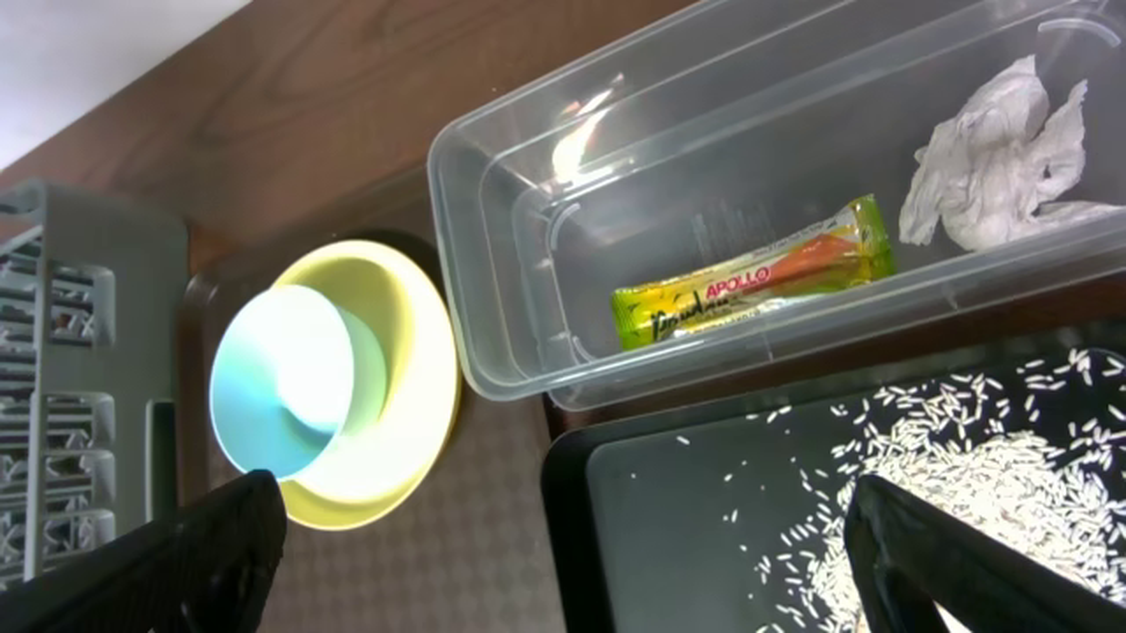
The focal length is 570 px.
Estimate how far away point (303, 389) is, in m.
0.402
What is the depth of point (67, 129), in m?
0.595
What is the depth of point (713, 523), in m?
0.286
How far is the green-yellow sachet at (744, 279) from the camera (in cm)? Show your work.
Real size ~ 13.3 cm
Edges: (616, 322), (885, 233)
Apparent size = sqrt((885 - 616)**2 + (322 - 233)**2) = 283 px
Depth = focal length * real size / apparent size = 570 * 13.3 / 283 = 26.8 cm
